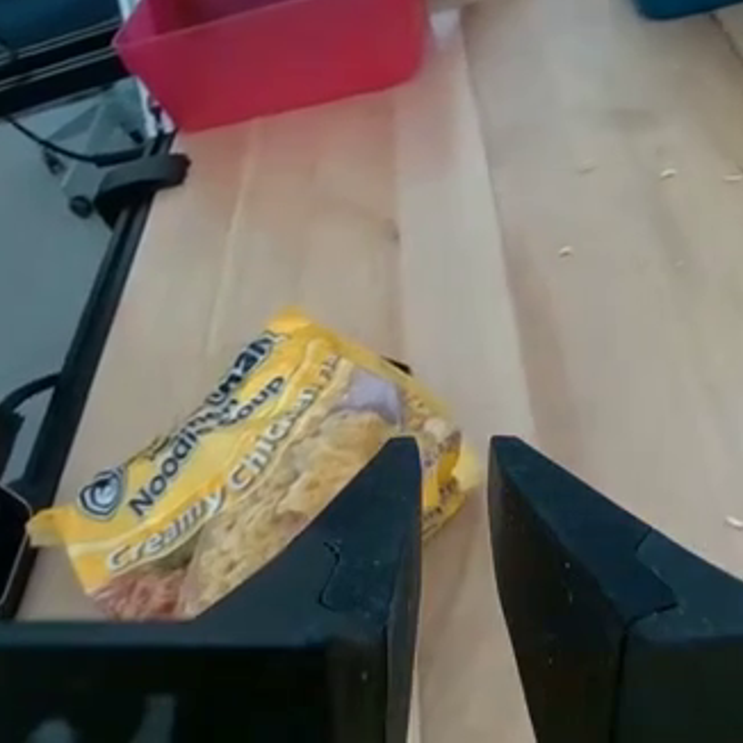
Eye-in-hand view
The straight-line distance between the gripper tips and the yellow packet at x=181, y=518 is 15 cm.
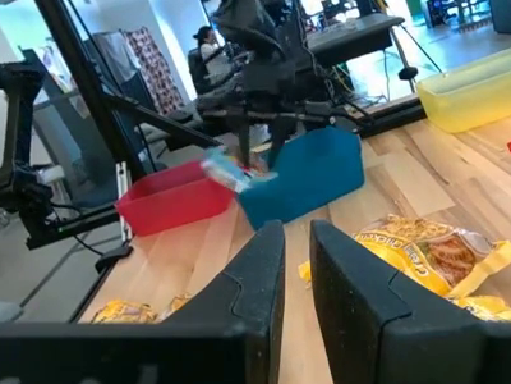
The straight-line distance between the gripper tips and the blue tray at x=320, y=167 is 44 cm.
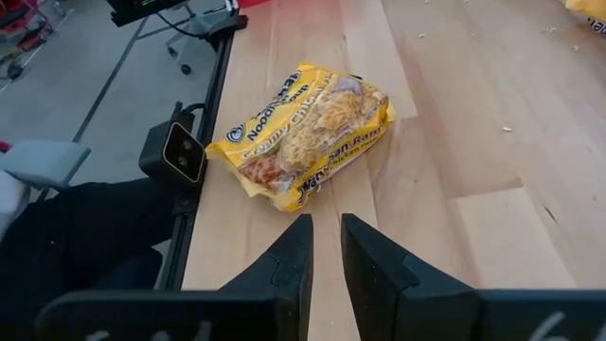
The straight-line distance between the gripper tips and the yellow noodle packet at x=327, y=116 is 13 cm.
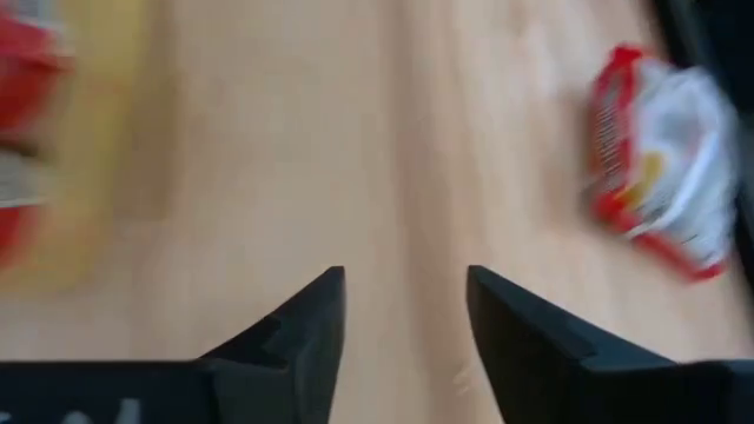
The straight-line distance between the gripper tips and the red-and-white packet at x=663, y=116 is 23 cm.
